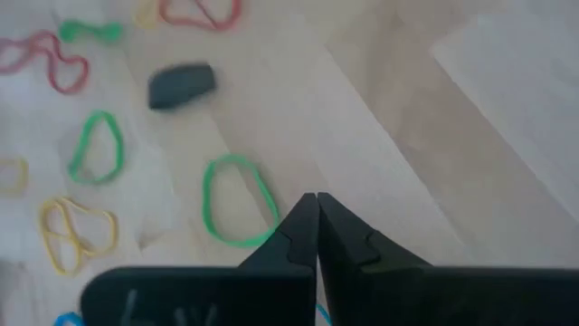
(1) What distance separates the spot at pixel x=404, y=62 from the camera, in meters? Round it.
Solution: 0.18 m
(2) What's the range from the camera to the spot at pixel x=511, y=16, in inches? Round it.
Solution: 7 in
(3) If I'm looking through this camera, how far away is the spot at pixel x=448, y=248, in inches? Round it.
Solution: 6 in
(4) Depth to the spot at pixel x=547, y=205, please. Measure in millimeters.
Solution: 144 mm
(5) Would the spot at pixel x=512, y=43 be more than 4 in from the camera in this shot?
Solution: Yes
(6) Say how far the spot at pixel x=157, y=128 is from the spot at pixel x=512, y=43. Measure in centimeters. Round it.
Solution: 24 cm
